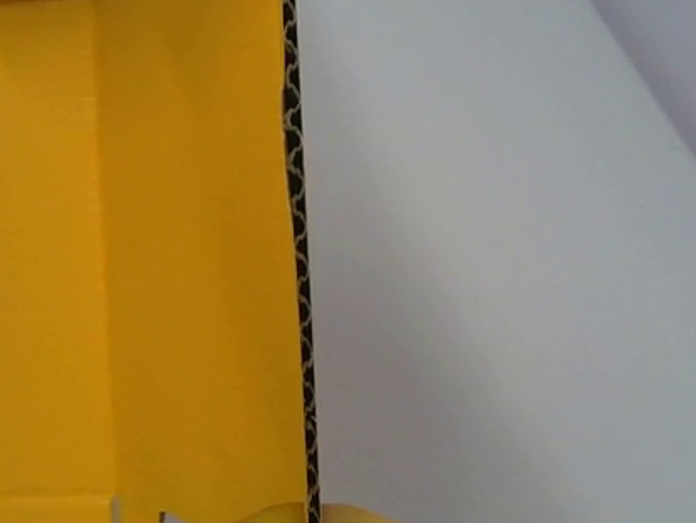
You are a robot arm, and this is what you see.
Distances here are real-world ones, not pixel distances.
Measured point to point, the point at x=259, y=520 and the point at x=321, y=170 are 28.1 centimetres apart.
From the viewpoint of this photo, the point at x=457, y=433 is 31.0 centimetres away.
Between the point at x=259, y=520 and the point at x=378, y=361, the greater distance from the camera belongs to the point at x=378, y=361.
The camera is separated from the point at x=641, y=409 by 37.0 centimetres.
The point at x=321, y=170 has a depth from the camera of 35.2 centimetres.
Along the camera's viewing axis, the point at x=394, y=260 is 34.5 centimetres out.
